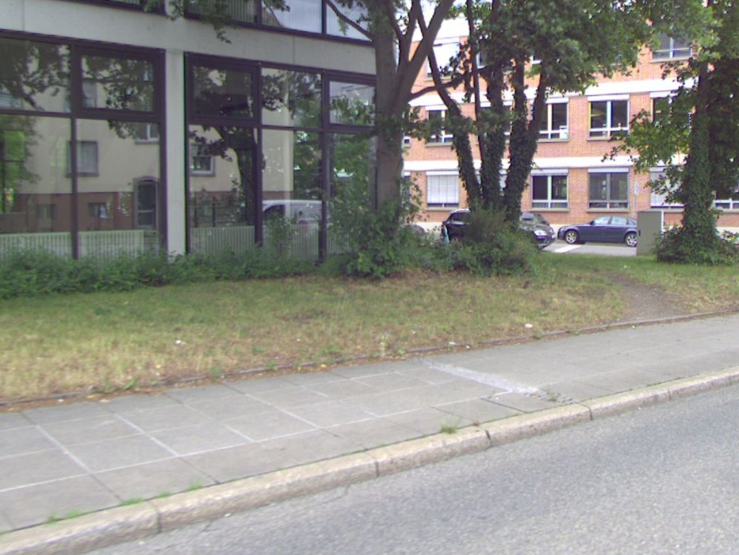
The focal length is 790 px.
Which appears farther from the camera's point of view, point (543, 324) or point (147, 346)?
point (543, 324)

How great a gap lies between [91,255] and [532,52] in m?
7.49

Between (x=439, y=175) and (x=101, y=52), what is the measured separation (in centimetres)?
3490

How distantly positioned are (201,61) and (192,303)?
5.02 meters

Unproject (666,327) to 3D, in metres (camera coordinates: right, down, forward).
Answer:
(3.79, 0.61, 9.99)

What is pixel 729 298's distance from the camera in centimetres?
1244

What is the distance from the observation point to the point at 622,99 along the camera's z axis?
47.0 metres

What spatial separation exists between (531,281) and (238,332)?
620 cm

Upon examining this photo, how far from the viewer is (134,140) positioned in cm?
1835

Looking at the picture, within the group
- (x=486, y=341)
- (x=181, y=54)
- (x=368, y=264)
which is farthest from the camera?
(x=181, y=54)

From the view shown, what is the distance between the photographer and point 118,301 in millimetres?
9489

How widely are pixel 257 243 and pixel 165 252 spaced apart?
158 cm

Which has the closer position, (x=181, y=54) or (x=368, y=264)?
(x=368, y=264)

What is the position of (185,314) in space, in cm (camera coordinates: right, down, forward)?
(-196, 37, 856)

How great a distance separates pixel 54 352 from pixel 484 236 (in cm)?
888

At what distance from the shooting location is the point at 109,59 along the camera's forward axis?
512 inches

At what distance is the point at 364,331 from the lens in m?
8.06

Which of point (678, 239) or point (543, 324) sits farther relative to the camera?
point (678, 239)

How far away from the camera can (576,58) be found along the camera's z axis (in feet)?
33.7

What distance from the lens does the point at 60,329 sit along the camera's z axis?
7.42m

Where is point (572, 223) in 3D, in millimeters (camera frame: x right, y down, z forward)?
(9641, -2475, 36945)

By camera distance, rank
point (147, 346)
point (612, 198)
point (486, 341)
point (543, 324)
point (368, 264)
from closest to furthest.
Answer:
point (147, 346), point (486, 341), point (543, 324), point (368, 264), point (612, 198)

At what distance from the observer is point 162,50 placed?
12291 mm
